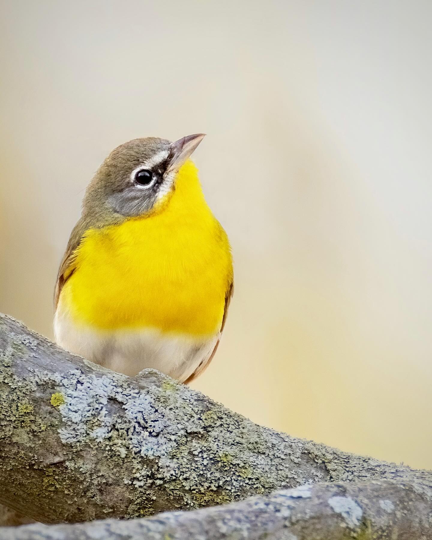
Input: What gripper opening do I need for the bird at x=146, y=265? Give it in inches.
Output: 2.5 inches
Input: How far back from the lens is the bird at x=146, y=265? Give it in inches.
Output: 11.1 inches
